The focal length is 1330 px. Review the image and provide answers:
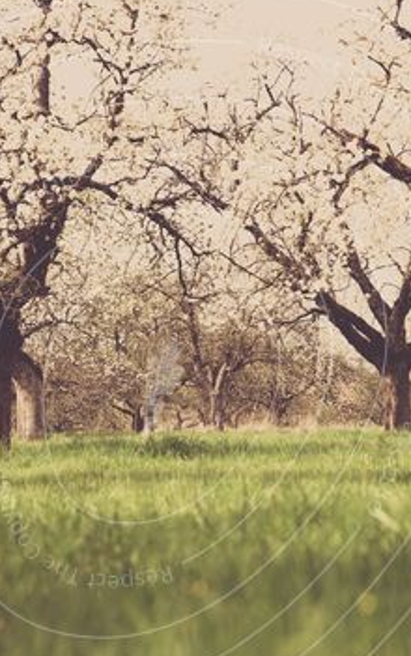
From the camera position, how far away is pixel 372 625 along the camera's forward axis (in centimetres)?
377

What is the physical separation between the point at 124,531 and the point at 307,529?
1.08m

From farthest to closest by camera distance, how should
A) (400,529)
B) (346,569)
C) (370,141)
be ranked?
1. (370,141)
2. (400,529)
3. (346,569)

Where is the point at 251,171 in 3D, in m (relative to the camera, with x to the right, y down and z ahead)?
(0.96, -3.30, 28.54)

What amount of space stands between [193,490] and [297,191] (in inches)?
831

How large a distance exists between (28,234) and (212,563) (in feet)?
66.8

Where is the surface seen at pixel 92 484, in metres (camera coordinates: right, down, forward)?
(-0.85, 1.18, 9.94)

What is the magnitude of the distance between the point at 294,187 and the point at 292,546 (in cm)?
2384

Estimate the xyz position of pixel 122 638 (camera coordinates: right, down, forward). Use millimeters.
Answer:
(-237, 886, 3737)

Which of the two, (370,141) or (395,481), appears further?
(370,141)

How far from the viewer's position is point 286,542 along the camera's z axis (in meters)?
5.46

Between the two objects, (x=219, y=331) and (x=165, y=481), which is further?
(x=219, y=331)

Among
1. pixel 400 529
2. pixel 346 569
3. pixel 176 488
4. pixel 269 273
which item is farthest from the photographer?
pixel 269 273

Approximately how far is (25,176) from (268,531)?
64.6ft

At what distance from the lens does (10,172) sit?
26662mm

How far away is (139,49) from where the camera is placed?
27687 mm

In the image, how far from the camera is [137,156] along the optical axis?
25349mm

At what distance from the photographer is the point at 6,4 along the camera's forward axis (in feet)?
93.5

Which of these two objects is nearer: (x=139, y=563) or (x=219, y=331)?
(x=139, y=563)

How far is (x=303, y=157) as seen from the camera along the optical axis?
89.2ft

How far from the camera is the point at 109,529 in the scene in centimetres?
657

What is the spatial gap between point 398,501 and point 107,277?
49.2 metres

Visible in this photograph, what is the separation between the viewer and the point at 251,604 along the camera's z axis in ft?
13.7
